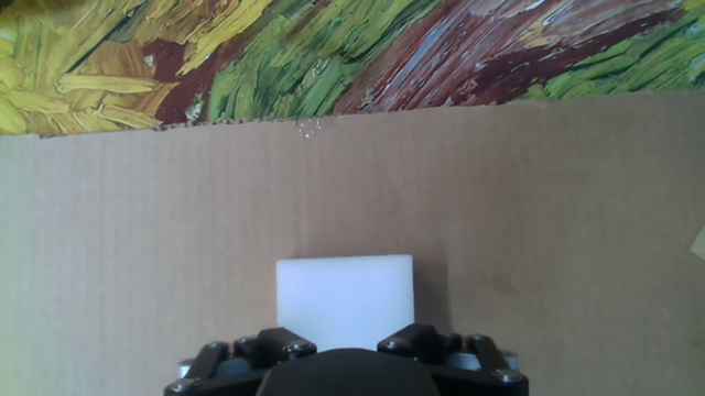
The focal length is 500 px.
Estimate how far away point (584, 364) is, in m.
0.273
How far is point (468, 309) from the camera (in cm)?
27.6
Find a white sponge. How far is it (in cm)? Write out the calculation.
Position in the image: (346, 295)
Edges: (277, 305), (414, 301)
Size in pixels = sqrt((414 - 277)**2 + (305 - 301)**2) = 137 px
Physical size ~ 6.7 cm
Distance from the camera = focal length * physical size / size in pixels = 500 * 6.7 / 137 = 24.5 cm
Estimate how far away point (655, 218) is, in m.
0.282
